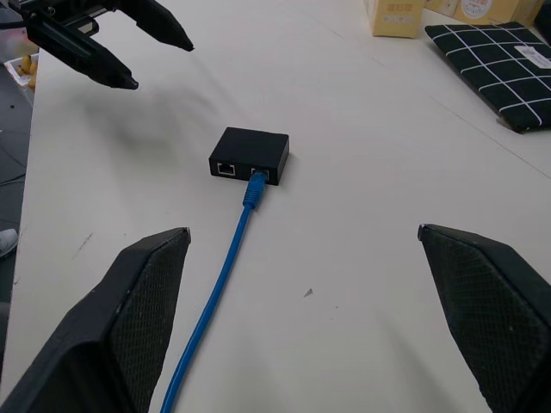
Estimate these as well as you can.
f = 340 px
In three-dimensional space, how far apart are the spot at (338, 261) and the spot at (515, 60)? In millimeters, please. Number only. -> 348
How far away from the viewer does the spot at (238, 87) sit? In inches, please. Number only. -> 14.3
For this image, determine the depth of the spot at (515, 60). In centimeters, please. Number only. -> 37.8
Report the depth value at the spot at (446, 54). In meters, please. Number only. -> 0.406
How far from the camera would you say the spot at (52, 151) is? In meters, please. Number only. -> 0.289
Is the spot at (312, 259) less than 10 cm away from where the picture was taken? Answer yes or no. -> No.
